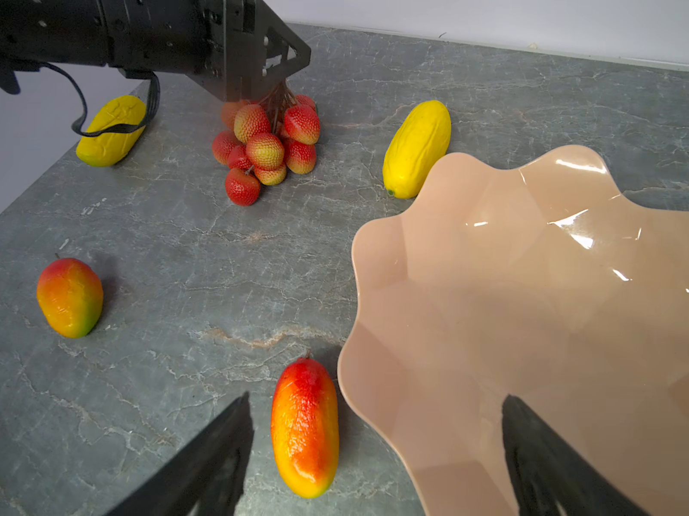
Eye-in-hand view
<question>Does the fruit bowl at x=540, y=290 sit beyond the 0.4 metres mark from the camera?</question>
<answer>No</answer>
